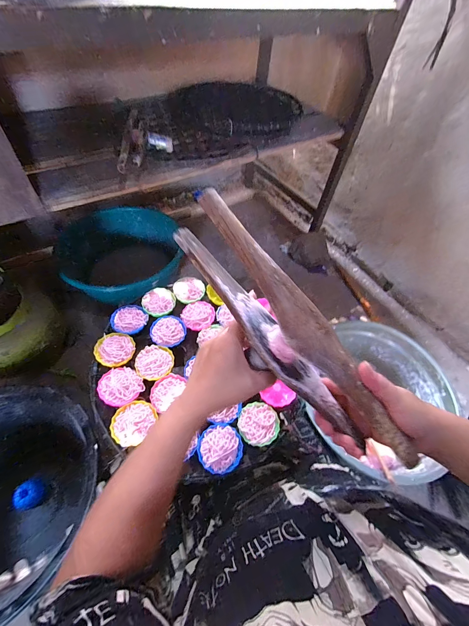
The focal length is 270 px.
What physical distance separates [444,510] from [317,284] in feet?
2.677

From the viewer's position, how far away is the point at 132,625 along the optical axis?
197mm

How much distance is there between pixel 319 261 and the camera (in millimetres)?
1173

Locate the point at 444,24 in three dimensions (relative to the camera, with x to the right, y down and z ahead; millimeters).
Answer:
(517, -711, 660)

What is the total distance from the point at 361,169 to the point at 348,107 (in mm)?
215

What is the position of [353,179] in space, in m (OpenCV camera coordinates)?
(0.468, -0.526, 1.054)

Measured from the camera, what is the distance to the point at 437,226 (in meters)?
0.886

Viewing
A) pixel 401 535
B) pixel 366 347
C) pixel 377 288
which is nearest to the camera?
pixel 401 535

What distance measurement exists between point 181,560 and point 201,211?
50.25 inches

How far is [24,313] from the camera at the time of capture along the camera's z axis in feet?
2.360

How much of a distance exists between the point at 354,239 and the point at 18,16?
3.736ft

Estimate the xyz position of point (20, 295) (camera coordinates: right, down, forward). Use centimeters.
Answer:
(-57.1, -4.7, 71.5)

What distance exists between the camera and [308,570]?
0.232m

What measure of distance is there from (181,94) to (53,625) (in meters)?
1.007

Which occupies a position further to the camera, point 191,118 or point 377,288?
point 377,288

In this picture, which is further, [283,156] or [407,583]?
[283,156]

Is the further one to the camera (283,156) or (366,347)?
(283,156)

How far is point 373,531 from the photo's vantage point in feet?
0.826

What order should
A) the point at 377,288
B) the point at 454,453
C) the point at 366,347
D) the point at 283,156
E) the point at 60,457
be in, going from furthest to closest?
the point at 283,156
the point at 377,288
the point at 366,347
the point at 60,457
the point at 454,453

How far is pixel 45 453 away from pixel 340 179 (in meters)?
1.363

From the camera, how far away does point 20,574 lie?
564 millimetres

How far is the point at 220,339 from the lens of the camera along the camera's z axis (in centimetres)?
29.7

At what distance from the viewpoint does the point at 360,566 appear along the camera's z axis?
22.5 cm
